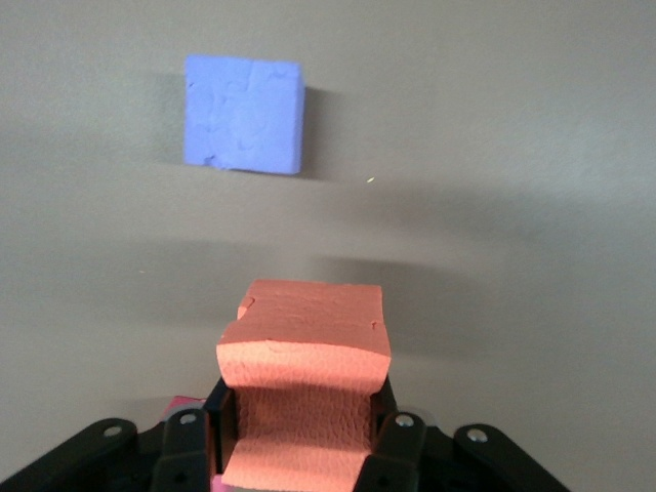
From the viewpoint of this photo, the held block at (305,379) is one hundred thirty-three millimetres away.
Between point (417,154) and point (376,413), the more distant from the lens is point (417,154).
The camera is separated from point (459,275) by two hundred ninety-seven millimetres.
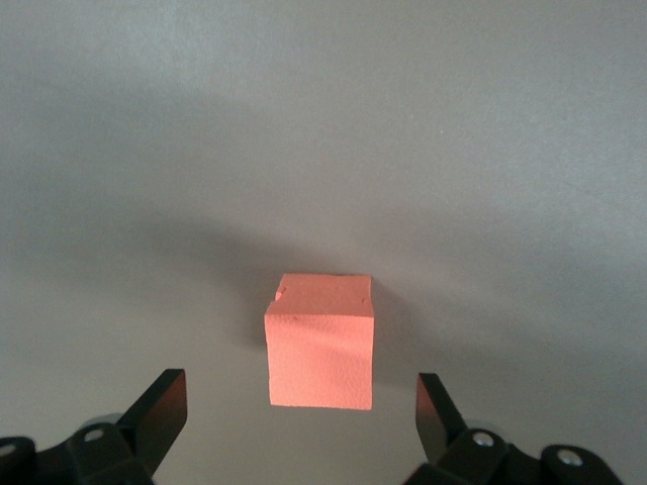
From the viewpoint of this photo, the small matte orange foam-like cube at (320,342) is two hundred twelve millimetres away.
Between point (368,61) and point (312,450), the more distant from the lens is point (312,450).
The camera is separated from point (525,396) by two hundred seventy-six millimetres.
